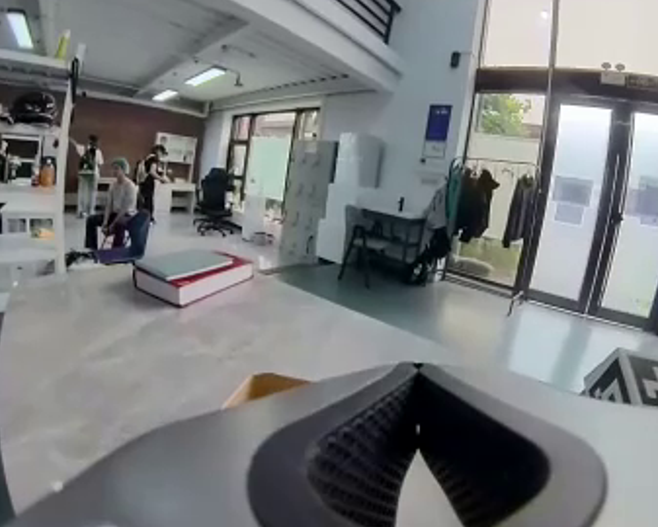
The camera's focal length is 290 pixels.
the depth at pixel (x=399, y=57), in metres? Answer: 3.11
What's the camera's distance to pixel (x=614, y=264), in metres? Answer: 2.14
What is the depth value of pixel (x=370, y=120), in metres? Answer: 3.68
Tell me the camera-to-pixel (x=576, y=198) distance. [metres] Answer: 2.30
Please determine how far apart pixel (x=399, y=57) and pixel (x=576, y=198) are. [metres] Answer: 2.78
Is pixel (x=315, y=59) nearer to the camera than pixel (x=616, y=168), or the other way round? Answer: pixel (x=616, y=168)
